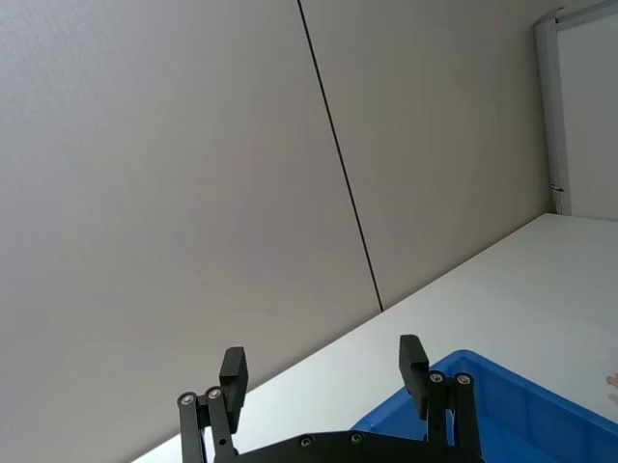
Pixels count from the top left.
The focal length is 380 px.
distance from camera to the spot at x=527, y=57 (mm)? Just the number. 684
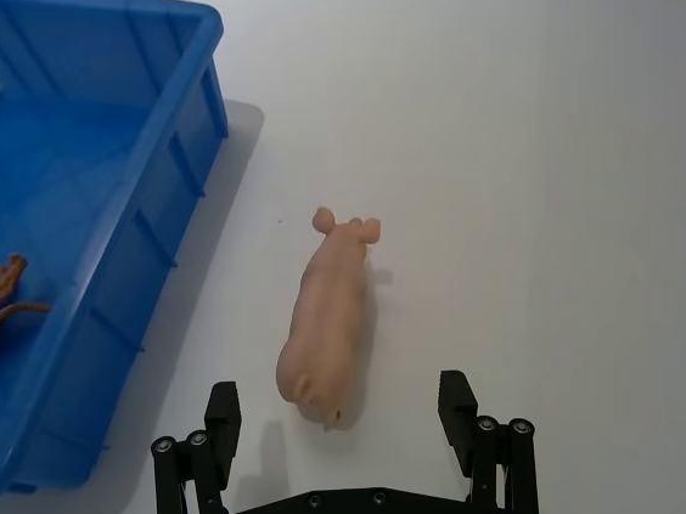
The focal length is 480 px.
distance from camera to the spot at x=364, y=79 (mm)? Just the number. 326
